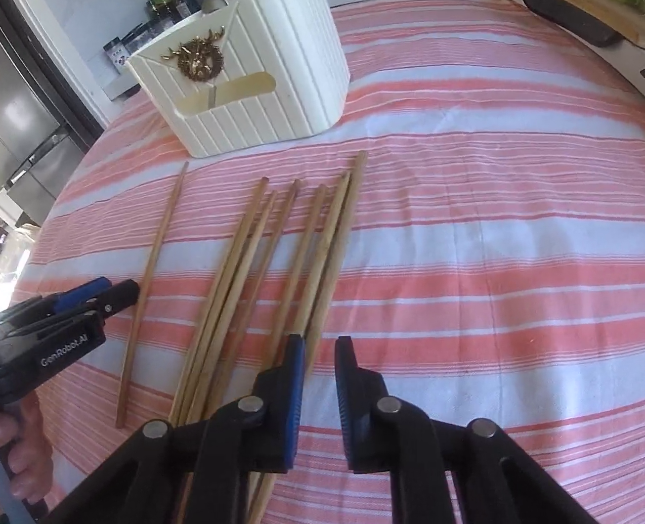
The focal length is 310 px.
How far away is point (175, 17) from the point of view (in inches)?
29.85

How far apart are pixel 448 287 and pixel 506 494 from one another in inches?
4.34

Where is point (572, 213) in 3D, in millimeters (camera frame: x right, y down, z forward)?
(147, -28, 138)

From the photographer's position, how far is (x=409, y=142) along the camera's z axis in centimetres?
20.2

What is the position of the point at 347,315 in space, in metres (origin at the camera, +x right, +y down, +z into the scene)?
(0.012, 0.026, 0.151)

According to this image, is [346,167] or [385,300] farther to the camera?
[346,167]

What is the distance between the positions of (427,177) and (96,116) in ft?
2.96

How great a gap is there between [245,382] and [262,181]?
0.455 ft

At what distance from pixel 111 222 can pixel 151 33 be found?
32.36 inches

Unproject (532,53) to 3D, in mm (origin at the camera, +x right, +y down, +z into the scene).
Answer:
(241, -236, 232)

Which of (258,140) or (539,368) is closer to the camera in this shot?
(539,368)

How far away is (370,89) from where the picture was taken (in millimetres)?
249

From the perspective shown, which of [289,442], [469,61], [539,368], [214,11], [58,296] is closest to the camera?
[289,442]

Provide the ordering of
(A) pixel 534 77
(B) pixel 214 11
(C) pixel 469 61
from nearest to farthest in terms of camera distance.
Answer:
(B) pixel 214 11, (A) pixel 534 77, (C) pixel 469 61

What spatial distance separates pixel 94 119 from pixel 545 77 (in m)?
0.99

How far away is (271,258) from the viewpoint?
7.13 inches

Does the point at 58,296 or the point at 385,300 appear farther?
the point at 58,296

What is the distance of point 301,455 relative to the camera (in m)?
0.12

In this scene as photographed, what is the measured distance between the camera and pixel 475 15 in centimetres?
31.9

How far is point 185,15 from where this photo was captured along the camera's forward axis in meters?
0.79

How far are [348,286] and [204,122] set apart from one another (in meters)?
0.19

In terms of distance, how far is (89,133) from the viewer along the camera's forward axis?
0.67 meters

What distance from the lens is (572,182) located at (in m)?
0.15
